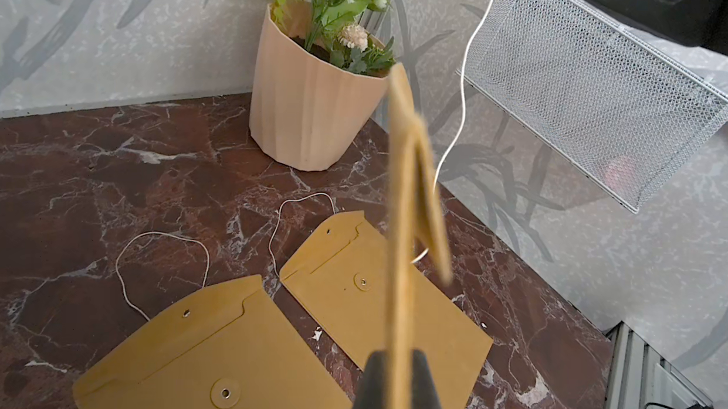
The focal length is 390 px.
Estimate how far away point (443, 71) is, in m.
0.818
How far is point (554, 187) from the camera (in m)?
0.732
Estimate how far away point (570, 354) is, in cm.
58.2
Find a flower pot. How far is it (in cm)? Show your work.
Pixel: (312, 101)
Edge pixels: (255, 73), (356, 134)
Apparent size = √((356 - 255)² + (134 - 73)²) = 118 px
Physical size ≈ 16.2 cm
Depth = focal length × physical size / apparent size = 390 × 16.2 / 118 = 53.5 cm
